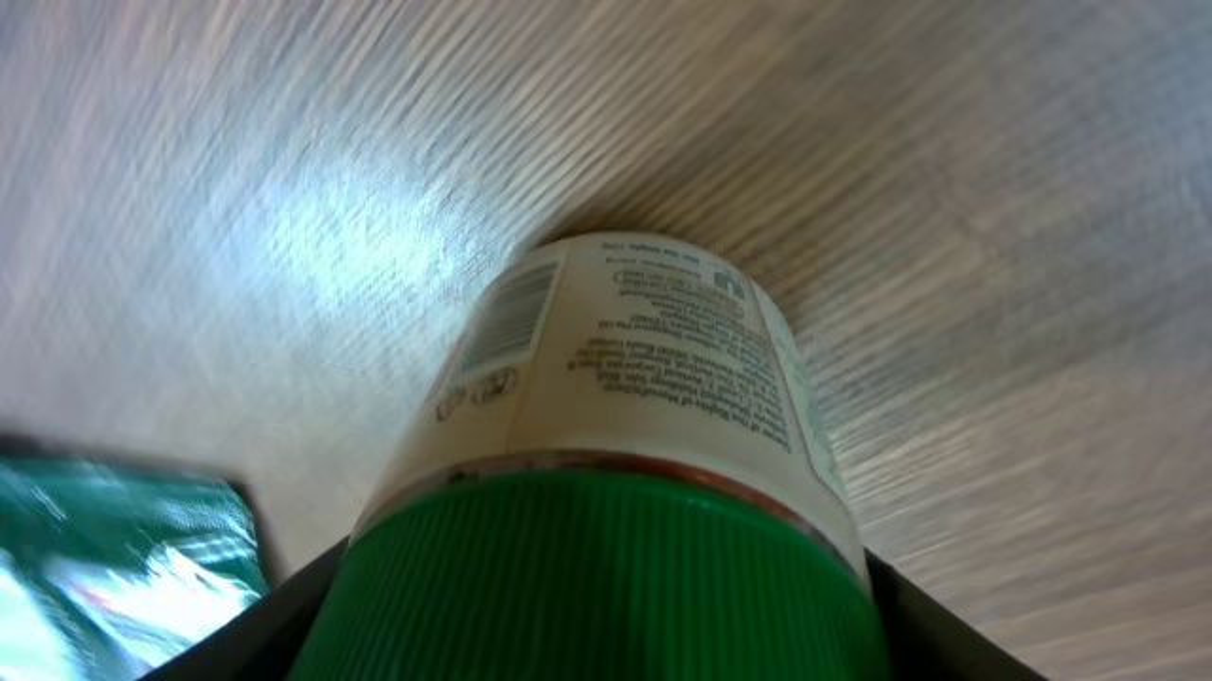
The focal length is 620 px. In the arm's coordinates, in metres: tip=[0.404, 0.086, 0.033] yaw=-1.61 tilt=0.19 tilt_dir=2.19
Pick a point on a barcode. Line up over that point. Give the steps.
Barcode: pixel (502, 322)
Going straight down, the gripper lands at: (632, 392)
Gap right in the image ≈ -0.017 m
Gap up in the image ≈ 0.032 m
Image right, in the arm's axes = (cos(yaw), sin(yaw)) = (cos(-1.61), sin(-1.61)) = (-0.039, -0.999)
Image up, in the arm's axes = (-sin(yaw), cos(yaw)) = (0.999, -0.039)
Move = gap right × image right + gap up × image up = -0.017 × (-0.039, -0.999) + 0.032 × (0.999, -0.039) = (0.033, 0.016) m
Goal = tip + move = (0.404, 0.086) + (0.033, 0.016) = (0.437, 0.102) m
Distance to move = √(0.033² + 0.016²) = 0.037 m
Lined up to begin with (within 0.02 m)? 0.037 ≥ 0.02, so no
